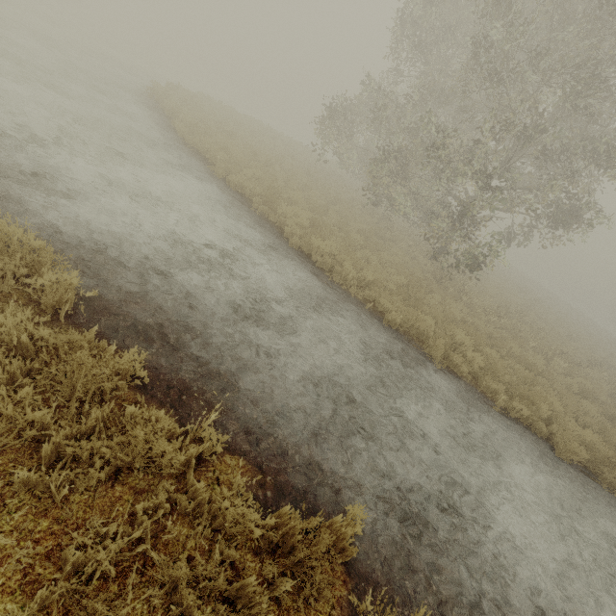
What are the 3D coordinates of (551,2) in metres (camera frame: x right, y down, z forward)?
(7.79, -9.75, 9.83)

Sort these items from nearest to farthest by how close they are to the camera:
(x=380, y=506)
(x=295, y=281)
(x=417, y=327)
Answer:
(x=380, y=506) → (x=295, y=281) → (x=417, y=327)

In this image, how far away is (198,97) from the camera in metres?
20.6

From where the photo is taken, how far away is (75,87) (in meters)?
11.7

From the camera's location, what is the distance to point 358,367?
21.3 feet

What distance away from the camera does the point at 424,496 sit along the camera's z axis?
15.4 feet

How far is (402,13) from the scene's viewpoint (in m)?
13.8

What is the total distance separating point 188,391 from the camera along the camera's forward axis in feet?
13.1

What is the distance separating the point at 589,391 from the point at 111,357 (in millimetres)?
15160

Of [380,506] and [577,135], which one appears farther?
[577,135]

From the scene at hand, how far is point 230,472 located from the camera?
137 inches

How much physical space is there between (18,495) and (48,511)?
0.27 m

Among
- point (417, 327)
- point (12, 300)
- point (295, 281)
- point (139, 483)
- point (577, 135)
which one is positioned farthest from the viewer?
point (577, 135)

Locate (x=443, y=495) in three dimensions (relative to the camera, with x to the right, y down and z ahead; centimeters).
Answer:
(215, 298, 491)

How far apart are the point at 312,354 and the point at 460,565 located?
371cm

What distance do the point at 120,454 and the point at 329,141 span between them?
63.7 feet

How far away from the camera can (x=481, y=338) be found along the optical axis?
988 cm

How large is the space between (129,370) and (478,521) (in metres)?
5.58

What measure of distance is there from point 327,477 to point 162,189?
27.5 feet

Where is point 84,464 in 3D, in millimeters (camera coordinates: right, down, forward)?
(-2085, 1457, 2869)

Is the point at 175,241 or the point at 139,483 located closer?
the point at 139,483

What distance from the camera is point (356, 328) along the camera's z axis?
25.3 ft
